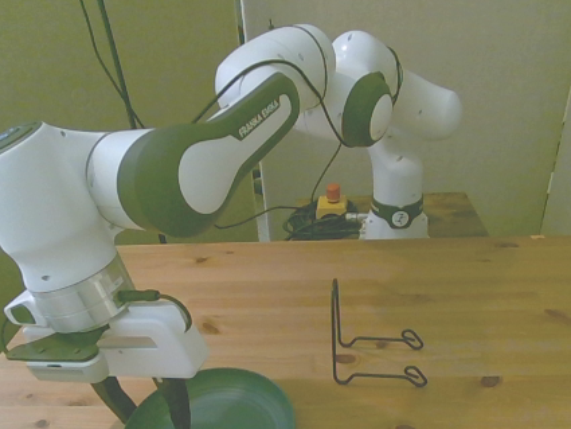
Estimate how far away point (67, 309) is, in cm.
47.4
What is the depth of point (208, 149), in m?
0.46
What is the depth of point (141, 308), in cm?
49.7
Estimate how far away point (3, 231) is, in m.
0.44
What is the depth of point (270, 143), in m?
0.55
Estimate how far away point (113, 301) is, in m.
0.49
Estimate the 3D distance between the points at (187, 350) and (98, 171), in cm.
18.3
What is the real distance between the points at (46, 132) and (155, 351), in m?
0.21
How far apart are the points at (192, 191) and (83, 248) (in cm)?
11.4
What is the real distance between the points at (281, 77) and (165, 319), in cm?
29.1
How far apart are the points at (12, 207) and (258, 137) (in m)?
0.23
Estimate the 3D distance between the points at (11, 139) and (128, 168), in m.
0.09
